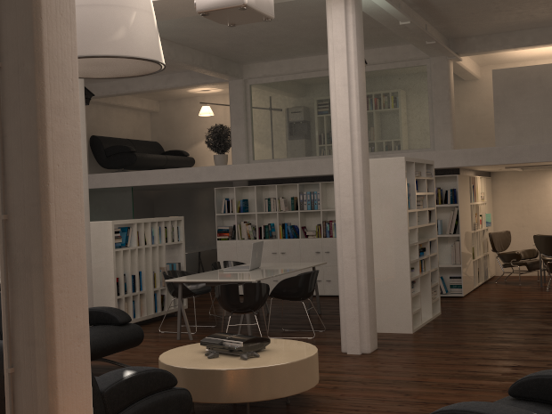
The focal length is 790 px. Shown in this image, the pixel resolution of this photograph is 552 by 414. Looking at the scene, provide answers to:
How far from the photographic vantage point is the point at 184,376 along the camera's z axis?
7452 mm

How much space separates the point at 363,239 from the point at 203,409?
3.56 m

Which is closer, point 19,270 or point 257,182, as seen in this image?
point 19,270

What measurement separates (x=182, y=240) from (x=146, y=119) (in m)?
9.29

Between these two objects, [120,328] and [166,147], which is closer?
[120,328]

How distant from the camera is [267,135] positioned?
60.1 feet

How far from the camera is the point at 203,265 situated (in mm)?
23384

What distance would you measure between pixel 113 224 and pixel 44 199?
860 cm

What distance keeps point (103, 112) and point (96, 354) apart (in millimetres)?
13436

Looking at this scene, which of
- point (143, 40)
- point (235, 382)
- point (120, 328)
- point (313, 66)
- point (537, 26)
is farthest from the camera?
point (313, 66)

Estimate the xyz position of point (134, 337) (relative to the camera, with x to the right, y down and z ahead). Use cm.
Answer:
(-181, 168, 1014)

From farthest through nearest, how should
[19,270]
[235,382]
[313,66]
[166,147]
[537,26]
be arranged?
1. [166,147]
2. [313,66]
3. [537,26]
4. [235,382]
5. [19,270]

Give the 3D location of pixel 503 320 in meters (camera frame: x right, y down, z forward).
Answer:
(3.70, 1.85, 12.87)

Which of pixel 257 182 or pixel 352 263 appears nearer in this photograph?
pixel 352 263

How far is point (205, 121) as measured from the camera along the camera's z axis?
23.3 meters

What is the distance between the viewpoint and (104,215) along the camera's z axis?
19.4m

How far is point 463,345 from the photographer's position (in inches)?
429

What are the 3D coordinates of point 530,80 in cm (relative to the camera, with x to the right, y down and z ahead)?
(526, -262, 1630)

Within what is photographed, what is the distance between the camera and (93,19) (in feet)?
26.4

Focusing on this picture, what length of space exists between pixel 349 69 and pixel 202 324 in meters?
5.62

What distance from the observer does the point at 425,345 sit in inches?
434

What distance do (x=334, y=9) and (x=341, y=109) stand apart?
137 centimetres

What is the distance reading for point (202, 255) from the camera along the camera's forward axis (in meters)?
23.4
